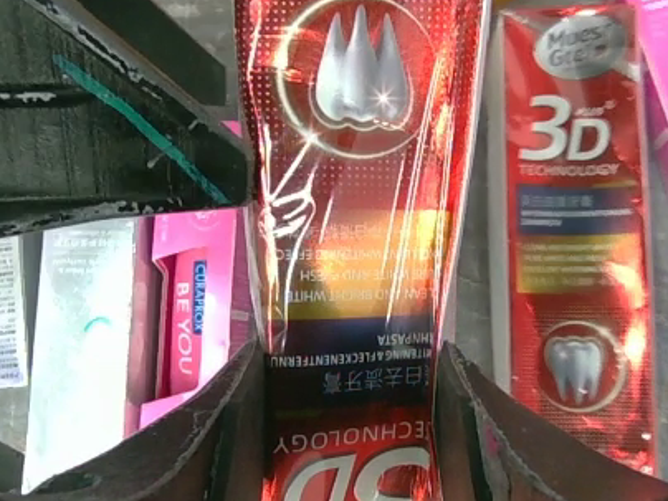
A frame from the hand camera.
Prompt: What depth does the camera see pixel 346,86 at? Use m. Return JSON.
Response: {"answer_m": 0.133}

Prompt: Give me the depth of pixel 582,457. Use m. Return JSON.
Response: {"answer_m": 0.081}

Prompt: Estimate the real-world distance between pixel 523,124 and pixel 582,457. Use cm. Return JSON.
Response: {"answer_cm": 20.1}

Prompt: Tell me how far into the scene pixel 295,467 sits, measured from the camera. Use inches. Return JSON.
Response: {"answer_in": 5.4}

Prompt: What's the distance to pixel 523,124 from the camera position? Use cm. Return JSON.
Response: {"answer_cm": 26.0}

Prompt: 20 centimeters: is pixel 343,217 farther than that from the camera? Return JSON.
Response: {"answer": false}

